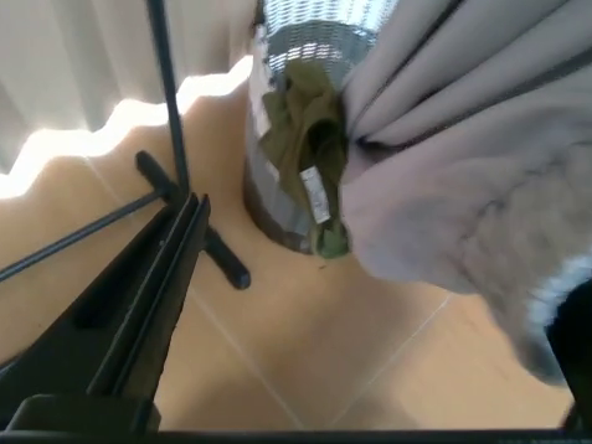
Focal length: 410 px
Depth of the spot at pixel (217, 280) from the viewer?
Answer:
~0.799 m.
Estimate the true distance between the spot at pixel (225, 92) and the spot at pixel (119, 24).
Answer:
~0.326 m.
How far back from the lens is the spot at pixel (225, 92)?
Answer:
~1.068 m.
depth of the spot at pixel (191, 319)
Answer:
~0.755 m.
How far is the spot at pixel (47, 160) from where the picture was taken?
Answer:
~0.875 m.
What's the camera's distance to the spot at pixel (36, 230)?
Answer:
~0.808 m.
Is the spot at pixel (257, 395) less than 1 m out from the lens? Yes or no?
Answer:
Yes.
